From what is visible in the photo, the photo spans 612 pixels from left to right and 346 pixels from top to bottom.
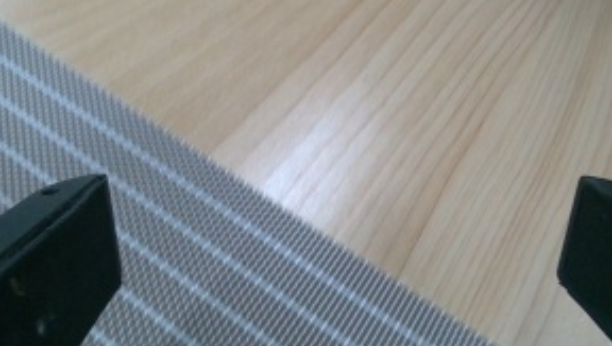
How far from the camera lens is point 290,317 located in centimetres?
13.2

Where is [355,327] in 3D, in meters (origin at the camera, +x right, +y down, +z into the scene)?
(0.015, 0.046, 0.133)

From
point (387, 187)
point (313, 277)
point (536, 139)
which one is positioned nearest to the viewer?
point (313, 277)

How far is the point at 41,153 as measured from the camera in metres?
0.154

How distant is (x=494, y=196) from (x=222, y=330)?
10.4 cm

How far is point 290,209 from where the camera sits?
0.500ft

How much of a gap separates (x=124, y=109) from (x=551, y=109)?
0.169 m

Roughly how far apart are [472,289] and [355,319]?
40 mm

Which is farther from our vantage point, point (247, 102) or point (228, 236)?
point (247, 102)

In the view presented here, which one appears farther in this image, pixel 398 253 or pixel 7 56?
pixel 7 56

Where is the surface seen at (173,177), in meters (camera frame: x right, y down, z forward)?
(-0.044, 0.002, 0.154)

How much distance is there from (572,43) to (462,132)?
0.087 meters

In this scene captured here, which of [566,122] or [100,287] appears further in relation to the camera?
[566,122]

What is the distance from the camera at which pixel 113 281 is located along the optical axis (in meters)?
0.085

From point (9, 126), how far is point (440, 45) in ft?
0.564

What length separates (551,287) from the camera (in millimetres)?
147

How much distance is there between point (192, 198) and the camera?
0.493 ft

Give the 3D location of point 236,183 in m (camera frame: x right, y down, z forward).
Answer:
(-0.023, 0.004, 0.155)

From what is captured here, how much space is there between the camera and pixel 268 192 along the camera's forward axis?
155 millimetres

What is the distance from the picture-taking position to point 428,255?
148mm

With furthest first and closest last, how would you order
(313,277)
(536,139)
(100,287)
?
1. (536,139)
2. (313,277)
3. (100,287)

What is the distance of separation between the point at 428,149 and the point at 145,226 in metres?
0.103

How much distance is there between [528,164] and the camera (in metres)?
0.174
